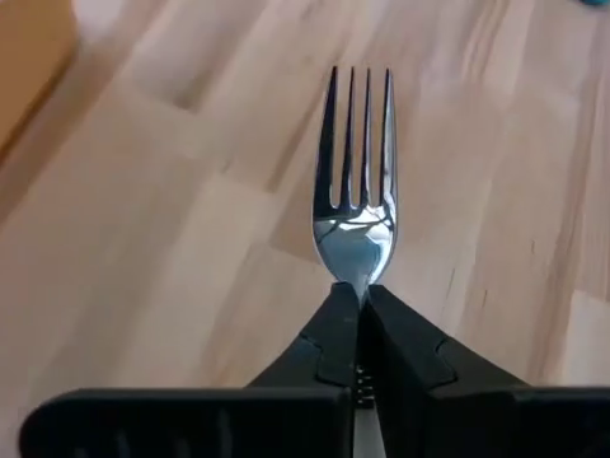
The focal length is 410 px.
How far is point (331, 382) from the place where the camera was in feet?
0.19

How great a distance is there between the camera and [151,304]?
15.5cm

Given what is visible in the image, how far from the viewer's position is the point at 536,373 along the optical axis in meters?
0.15

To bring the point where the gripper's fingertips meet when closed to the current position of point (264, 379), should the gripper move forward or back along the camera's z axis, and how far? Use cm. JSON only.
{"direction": "back", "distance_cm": 4.9}

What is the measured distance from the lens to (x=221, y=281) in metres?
0.16

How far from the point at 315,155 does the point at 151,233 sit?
0.07m

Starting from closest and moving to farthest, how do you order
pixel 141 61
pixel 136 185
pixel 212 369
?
1. pixel 212 369
2. pixel 136 185
3. pixel 141 61

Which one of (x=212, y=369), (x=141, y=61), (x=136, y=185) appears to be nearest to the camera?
(x=212, y=369)

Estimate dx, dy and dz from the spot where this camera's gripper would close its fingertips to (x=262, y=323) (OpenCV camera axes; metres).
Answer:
(-0.031, 0.015, 0.046)

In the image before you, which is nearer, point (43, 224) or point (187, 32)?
point (43, 224)

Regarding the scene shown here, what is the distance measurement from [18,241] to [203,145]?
79 mm

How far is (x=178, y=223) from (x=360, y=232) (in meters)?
0.08

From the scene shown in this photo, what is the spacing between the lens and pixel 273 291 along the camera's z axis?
0.16m

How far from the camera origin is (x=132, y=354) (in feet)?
0.49

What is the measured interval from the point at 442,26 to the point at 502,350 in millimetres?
168

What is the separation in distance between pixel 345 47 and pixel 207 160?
92mm

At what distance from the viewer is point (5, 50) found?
0.15m

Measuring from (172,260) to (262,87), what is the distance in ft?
0.30

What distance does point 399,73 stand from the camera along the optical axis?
0.667 feet

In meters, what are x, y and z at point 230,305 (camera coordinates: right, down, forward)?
(-0.028, 0.029, 0.157)

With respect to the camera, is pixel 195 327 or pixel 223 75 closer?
pixel 195 327

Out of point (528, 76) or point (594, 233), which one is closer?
point (594, 233)

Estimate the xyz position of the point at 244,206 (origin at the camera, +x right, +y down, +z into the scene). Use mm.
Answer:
(-25, -9, 172)

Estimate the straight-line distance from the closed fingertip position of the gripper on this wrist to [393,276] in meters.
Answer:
0.06

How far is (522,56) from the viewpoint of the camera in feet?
0.70

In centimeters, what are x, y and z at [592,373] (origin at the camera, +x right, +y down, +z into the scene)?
(11.4, 5.7, 15.5)

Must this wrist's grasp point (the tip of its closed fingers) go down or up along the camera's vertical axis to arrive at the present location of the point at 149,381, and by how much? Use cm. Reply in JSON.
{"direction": "down", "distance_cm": 3.3}
